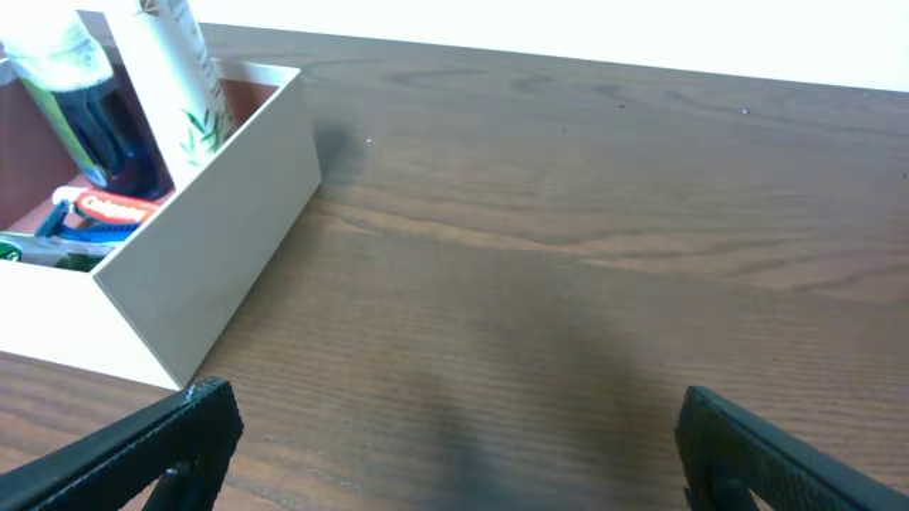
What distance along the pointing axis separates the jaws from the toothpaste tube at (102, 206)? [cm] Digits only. 21.9
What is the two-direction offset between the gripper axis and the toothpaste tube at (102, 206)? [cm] left by 23.5 and down by 2.8
